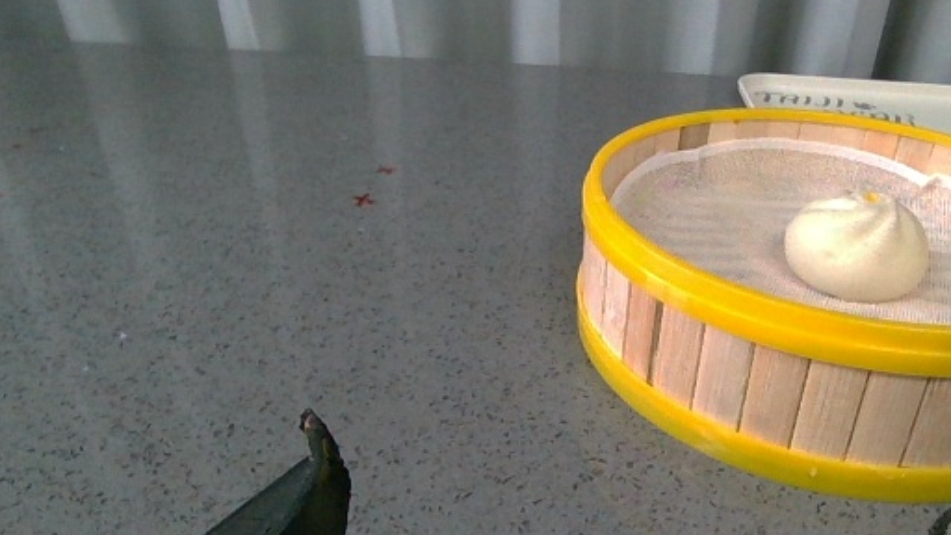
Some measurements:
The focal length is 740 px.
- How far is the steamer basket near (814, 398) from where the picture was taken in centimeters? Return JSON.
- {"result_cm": 23.6}
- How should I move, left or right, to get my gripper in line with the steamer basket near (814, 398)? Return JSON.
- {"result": "right"}
